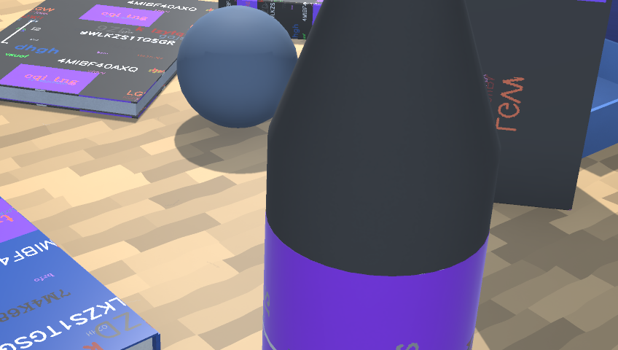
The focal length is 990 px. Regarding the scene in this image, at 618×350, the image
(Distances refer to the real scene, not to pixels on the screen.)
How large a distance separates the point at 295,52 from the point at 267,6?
5.82 inches

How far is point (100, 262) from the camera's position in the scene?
445 mm

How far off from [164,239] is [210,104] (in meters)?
0.104

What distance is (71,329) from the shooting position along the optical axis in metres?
0.386

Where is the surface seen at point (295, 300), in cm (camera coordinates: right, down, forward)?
(-0.3, 3.2, 25.4)

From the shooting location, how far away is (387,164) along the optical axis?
228 millimetres

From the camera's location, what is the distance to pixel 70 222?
0.474 metres

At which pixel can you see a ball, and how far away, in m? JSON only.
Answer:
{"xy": [235, 65], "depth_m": 0.529}

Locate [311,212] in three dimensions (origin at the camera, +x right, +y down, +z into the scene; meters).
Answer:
(0.001, 0.009, 0.239)

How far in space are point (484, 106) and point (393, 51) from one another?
0.030m

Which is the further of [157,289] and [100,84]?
[100,84]

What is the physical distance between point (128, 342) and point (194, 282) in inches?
2.36

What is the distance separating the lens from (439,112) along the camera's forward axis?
0.228 meters

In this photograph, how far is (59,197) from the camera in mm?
495

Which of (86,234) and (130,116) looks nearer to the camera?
(86,234)

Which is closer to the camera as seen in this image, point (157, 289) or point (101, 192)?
point (157, 289)

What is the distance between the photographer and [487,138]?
0.789 ft

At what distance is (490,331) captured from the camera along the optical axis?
41.2 centimetres
